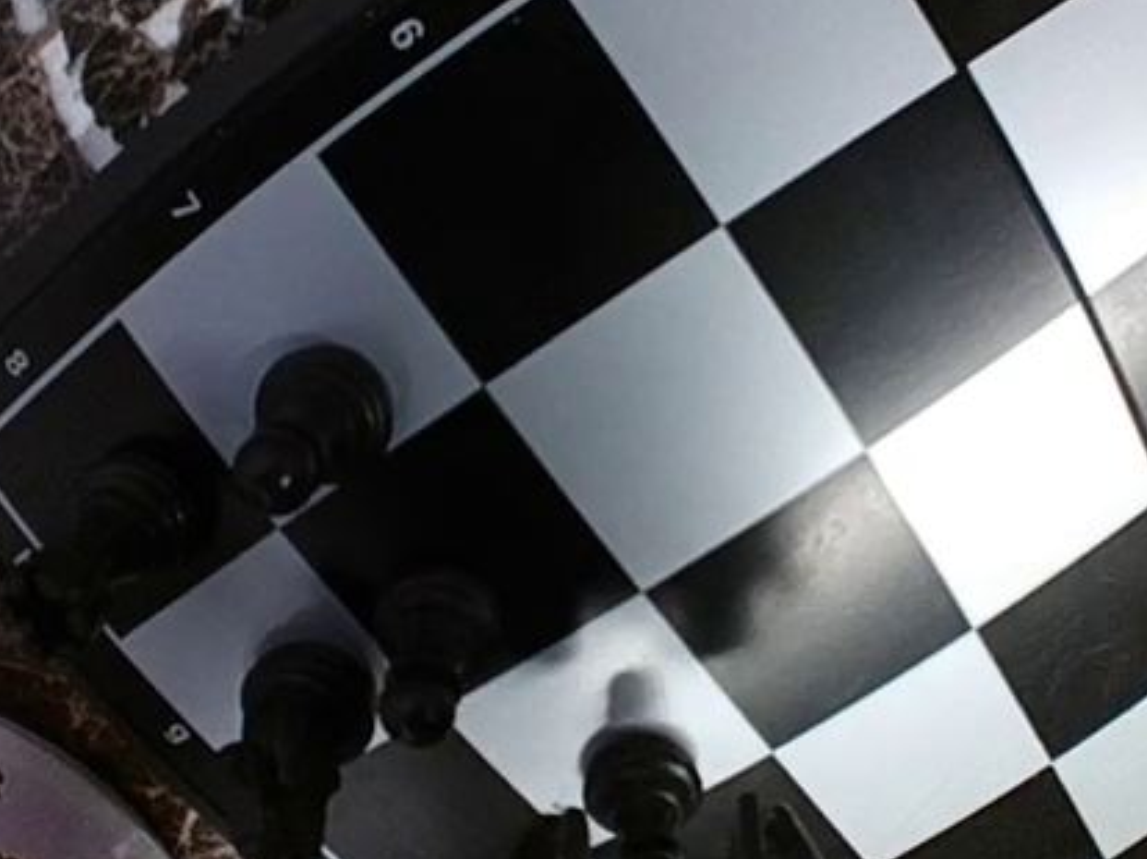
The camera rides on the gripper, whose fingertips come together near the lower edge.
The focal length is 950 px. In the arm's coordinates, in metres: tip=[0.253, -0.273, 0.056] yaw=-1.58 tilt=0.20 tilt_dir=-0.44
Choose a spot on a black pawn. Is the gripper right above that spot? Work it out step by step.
Black pawn: at (322, 411)
Spot straight below the gripper: (645, 720)
Gap right in the picture: about -0.033 m
Gap up in the picture: about 0.046 m
Picture right, in the arm's axes = (cos(yaw), sin(yaw)) = (cos(-1.58), sin(-1.58)) = (-0.009, -1.000)
Picture up, in the arm's axes = (-sin(yaw), cos(yaw)) = (1.000, -0.009)
Move = gap right * picture right + gap up * picture up = -0.033 * (-0.009, -1.000) + 0.046 * (1.000, -0.009) = (0.046, 0.033) m
Goal = tip + move = (0.253, -0.273) + (0.046, 0.033) = (0.299, -0.240) m
Distance to move = sqrt(0.046^2 + 0.033^2) = 0.057 m
Lined up (within 0.02 m)? 0.057 >= 0.02, so no
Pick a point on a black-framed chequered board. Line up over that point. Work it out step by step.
Black-framed chequered board: at (907, 242)
Spot straight below the gripper: (645, 720)
Gap right in the picture: about 0.030 m
Gap up in the picture: about 0.060 m
Picture right, in the arm's axes = (cos(yaw), sin(yaw)) = (cos(-1.58), sin(-1.58)) = (-0.009, -1.000)
Picture up, in the arm's axes = (-sin(yaw), cos(yaw)) = (1.000, -0.009)
Move = gap right * picture right + gap up * picture up = 0.030 * (-0.009, -1.000) + 0.060 * (1.000, -0.009) = (0.060, -0.031) m
Goal = tip + move = (0.253, -0.273) + (0.060, -0.031) = (0.313, -0.304) m
Distance to move = sqrt(0.060^2 + (-0.031)^2) = 0.068 m
Lined up already (within 0.02 m)? 0.068 >= 0.02, so no
